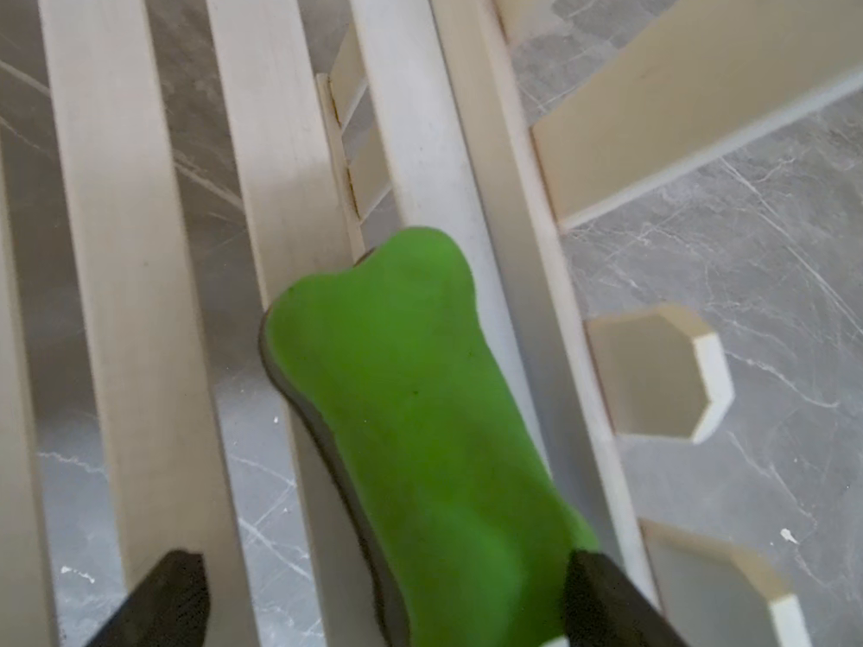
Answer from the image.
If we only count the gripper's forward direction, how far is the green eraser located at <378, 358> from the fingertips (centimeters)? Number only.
1.9
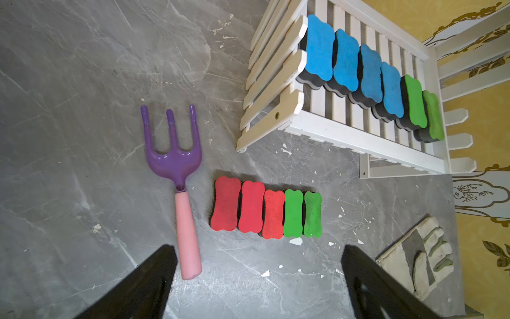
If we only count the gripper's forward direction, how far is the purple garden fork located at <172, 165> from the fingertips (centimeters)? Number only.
15.3
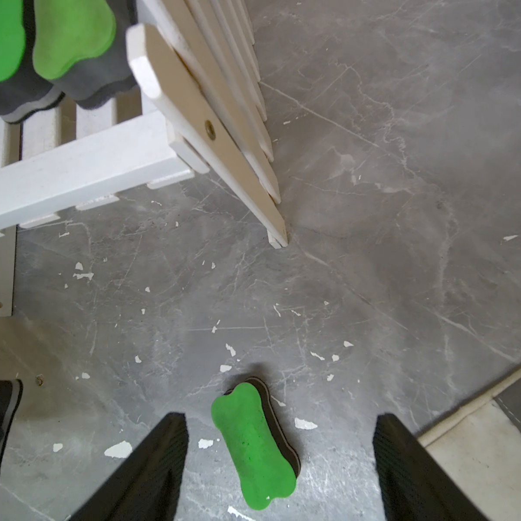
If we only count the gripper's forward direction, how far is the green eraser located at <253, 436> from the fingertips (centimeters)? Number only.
6.6
